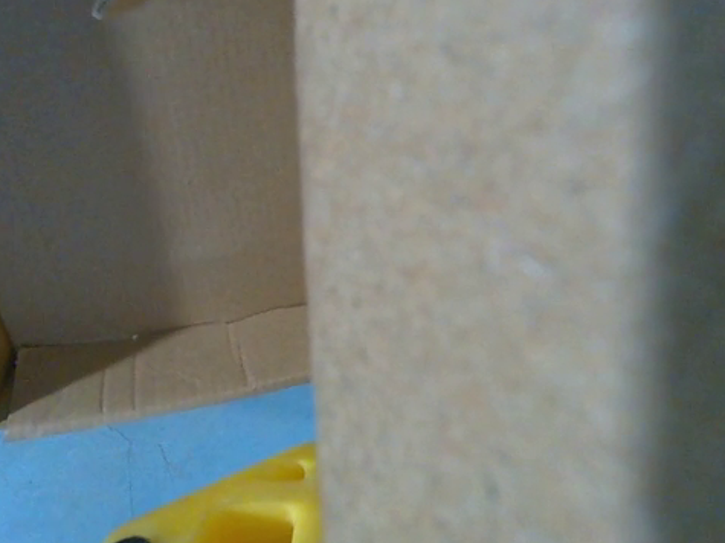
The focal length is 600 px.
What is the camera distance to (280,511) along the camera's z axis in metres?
0.07

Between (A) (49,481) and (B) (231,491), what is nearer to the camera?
(B) (231,491)

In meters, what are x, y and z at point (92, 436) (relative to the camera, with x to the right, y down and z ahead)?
(-0.130, 0.080, 0.285)

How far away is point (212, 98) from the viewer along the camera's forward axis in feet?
0.66

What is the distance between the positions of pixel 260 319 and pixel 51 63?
0.13 meters

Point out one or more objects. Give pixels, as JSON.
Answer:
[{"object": "broad cardboard panel", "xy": [509, 241]}]

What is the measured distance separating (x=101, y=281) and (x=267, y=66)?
110mm

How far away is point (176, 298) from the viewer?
24.7cm

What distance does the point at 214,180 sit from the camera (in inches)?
8.64

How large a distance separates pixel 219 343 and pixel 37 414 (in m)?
0.07

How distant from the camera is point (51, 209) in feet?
0.70

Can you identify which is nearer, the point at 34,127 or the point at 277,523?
the point at 277,523

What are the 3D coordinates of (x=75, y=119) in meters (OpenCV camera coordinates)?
(-0.097, -0.051, 0.195)

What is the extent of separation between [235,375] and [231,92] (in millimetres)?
111

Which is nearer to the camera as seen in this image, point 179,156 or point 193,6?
point 193,6

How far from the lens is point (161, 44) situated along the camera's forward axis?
0.611 feet

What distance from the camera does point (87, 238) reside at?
223 millimetres

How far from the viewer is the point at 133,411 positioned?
231mm
